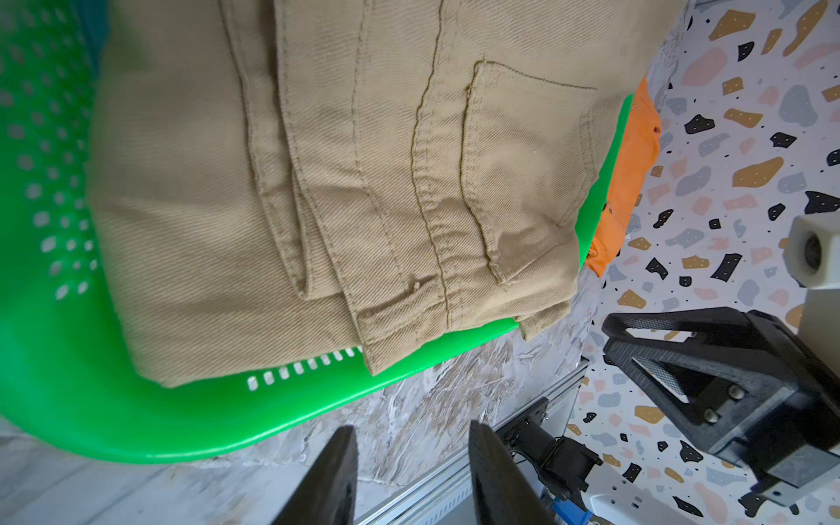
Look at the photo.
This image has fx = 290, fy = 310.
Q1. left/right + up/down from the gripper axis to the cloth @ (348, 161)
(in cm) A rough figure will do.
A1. Left 3 cm; up 7 cm

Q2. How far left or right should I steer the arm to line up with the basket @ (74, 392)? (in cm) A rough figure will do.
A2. Left 11 cm

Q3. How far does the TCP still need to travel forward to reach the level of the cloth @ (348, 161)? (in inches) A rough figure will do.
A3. 3 in

